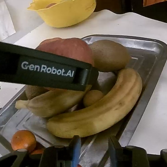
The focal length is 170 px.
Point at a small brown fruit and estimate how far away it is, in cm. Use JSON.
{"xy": [92, 97], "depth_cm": 21.5}
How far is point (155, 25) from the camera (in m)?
0.388
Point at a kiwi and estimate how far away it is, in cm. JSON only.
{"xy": [110, 54], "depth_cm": 22.4}
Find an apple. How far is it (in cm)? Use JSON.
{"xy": [70, 48], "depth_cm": 15.9}
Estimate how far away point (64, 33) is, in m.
0.432
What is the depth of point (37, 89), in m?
0.222
